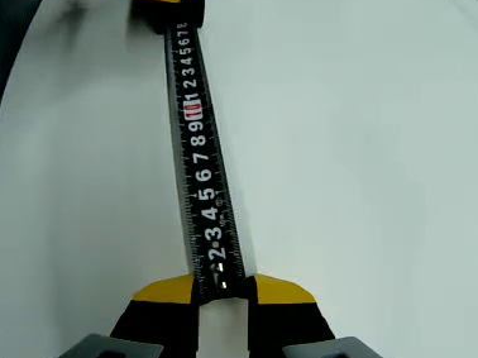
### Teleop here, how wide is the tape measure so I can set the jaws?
Around 0.9 in.

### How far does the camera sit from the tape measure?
Around 4.6 in.

